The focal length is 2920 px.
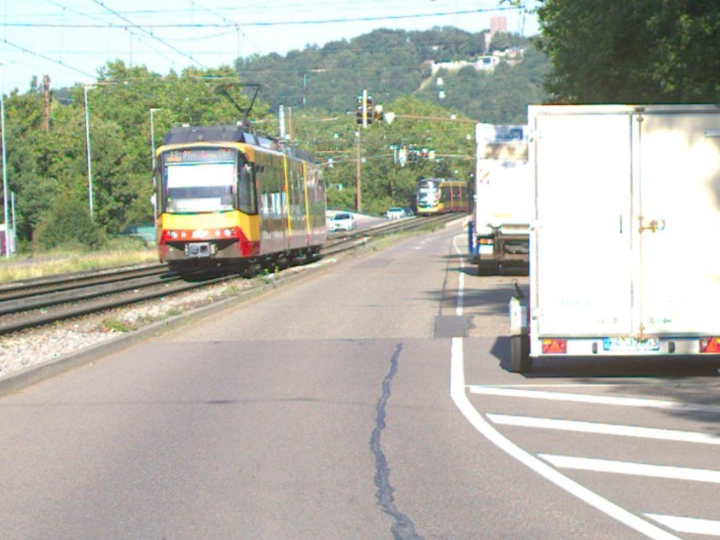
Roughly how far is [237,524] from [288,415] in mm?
7759

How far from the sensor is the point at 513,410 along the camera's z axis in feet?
74.6

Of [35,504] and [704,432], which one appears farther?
[704,432]

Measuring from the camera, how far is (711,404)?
23471 mm

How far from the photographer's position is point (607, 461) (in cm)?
1821

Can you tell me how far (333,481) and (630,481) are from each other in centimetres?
172

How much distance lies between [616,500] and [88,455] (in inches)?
176

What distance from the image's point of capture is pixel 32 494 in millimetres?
16461

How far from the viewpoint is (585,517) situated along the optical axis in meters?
14.9

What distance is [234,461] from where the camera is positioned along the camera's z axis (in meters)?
18.3

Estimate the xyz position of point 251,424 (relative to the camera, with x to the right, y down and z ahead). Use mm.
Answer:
(-803, 1129, 21549)

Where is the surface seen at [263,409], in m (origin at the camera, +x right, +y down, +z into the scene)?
(-0.77, 1.10, 23.32)

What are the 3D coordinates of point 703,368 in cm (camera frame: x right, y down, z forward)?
(331, 94, 2811)

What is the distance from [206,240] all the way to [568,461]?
179ft

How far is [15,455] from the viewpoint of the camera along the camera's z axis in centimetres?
1890

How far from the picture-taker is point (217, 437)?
807 inches

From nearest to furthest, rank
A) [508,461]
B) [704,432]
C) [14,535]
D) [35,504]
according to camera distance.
[14,535], [35,504], [508,461], [704,432]

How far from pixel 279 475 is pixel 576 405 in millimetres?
6298

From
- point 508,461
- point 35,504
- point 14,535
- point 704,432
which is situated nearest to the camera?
point 14,535

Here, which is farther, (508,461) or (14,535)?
(508,461)

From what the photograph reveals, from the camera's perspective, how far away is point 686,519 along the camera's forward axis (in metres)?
14.8

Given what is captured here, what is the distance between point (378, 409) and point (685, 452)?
4.57m
